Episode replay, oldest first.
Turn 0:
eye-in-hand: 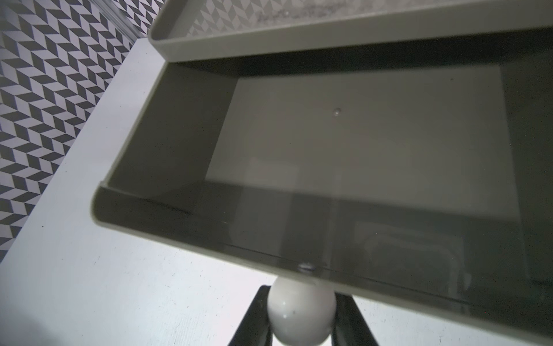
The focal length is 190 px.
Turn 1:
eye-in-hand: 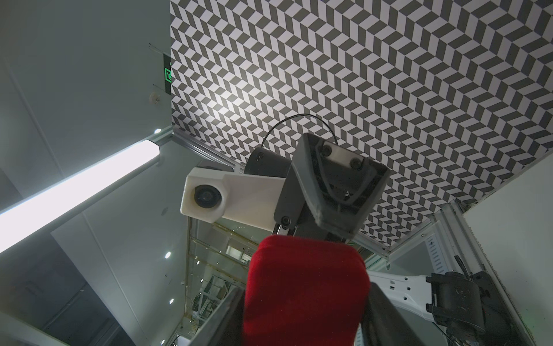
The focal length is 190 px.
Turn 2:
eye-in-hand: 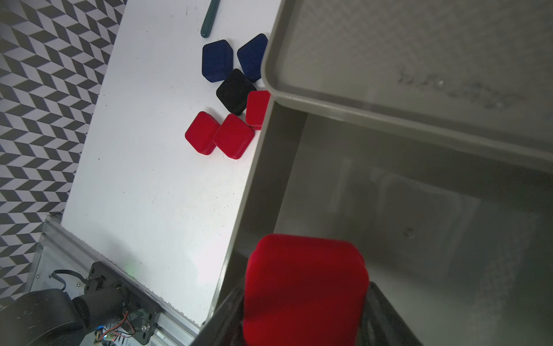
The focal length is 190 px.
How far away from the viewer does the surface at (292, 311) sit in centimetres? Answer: Approx. 7.8 centimeters
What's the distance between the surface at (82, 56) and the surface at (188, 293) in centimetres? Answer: Approx. 52.7 centimeters
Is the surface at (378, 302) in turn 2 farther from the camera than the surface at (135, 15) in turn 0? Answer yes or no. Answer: No
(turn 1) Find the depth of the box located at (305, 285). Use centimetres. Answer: Approx. 7.5 centimeters
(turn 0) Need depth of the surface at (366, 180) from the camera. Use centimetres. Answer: Approx. 11.3 centimeters
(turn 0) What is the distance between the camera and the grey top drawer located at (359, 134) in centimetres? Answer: Approx. 12.1 centimeters
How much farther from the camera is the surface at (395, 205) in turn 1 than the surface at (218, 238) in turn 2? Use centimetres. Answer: 25.5 centimeters
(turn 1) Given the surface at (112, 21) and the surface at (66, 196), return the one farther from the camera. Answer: The surface at (112, 21)
